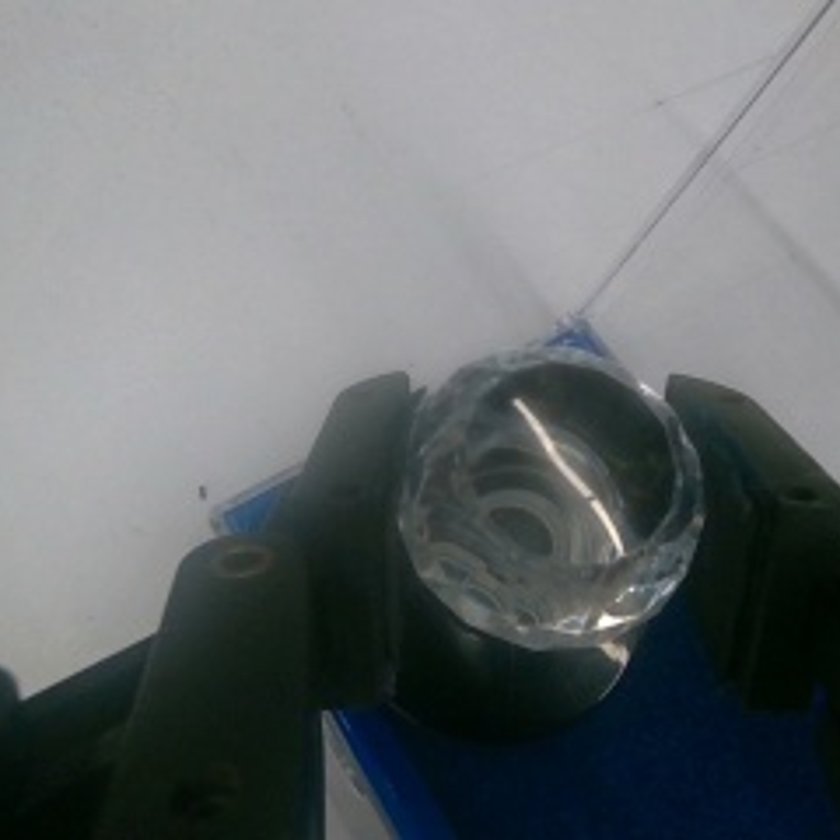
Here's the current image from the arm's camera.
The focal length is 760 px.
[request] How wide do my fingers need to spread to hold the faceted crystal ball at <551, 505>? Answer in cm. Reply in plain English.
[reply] A gripper closing on the faceted crystal ball at <551, 505> needs an opening of about 3.5 cm.
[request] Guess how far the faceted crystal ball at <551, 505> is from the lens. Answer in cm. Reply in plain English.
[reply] From the viewpoint of this photo, the faceted crystal ball at <551, 505> is 8.9 cm away.
